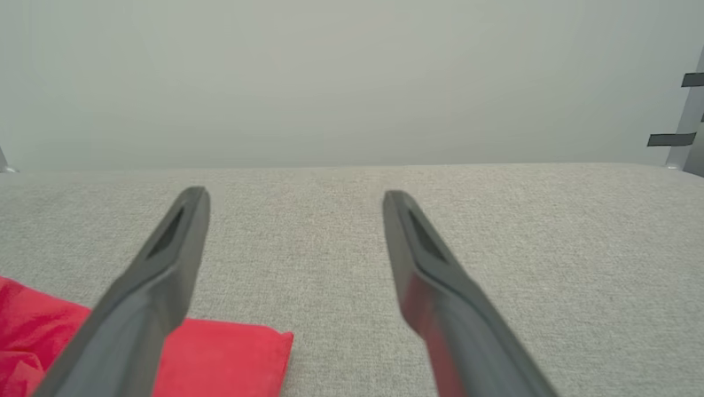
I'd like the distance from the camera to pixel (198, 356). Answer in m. 0.240 meters or so.
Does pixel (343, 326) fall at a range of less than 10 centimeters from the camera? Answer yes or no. No.
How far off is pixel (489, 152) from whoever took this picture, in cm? 73.1 centimeters, roughly.
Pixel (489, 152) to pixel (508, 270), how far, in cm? Around 43.0 centimeters.
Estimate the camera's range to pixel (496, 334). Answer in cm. It's about 7.4 centimeters away.
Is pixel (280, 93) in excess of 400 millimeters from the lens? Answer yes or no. Yes.
